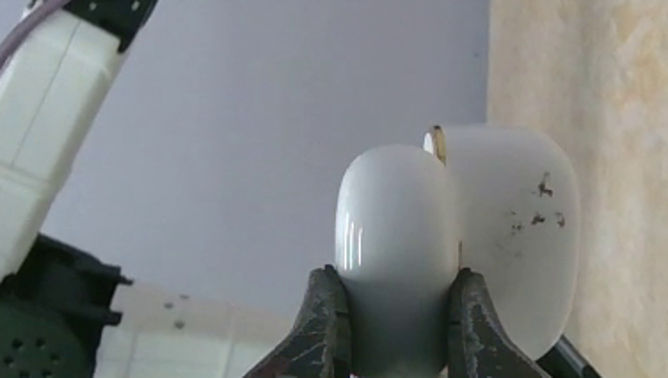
### Point (x=221, y=245) is it farther from camera than point (x=52, y=362)?
yes

### Is point (x=507, y=160) less than 10 cm out from the lens?
no

### Can you see whether point (x=322, y=346) or point (x=221, y=158) is farther from the camera?
point (x=221, y=158)

### What's the camera's distance to point (x=75, y=258)?
51.8 cm

### distance from point (x=52, y=362) to point (x=450, y=38)?
52.9 cm

